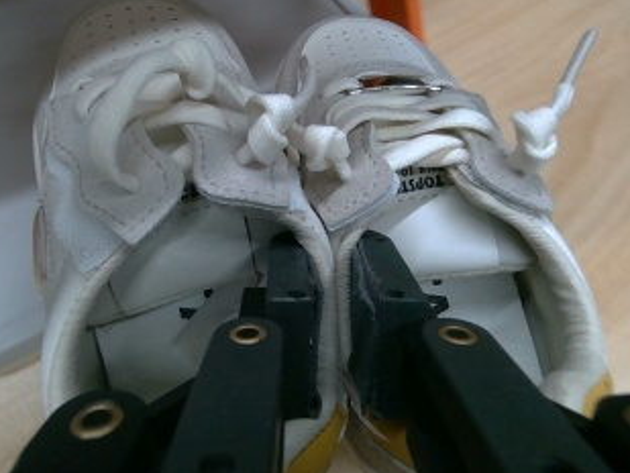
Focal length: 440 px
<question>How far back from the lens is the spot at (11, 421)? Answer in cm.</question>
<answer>15.2 centimetres</answer>
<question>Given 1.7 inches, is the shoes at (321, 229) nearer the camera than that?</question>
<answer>no</answer>
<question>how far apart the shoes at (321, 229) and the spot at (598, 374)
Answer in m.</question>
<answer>0.070 metres</answer>
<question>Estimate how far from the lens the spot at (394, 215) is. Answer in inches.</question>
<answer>4.4 inches</answer>
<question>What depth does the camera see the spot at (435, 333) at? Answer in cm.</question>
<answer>7.3 centimetres</answer>
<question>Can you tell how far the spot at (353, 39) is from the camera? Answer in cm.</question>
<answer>15.5 centimetres</answer>
